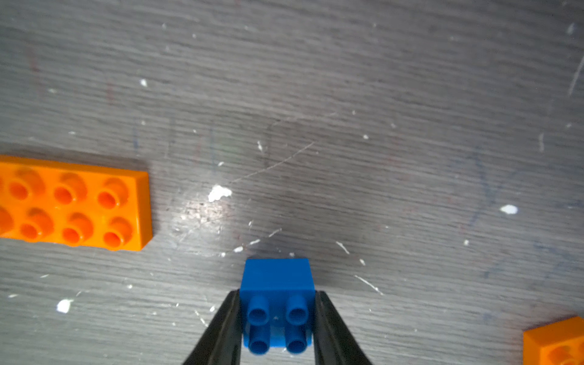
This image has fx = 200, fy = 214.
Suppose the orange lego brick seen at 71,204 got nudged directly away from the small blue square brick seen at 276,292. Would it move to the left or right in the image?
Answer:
left
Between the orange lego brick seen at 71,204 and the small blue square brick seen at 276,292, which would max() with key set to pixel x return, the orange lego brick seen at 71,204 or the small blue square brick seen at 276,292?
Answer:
the small blue square brick
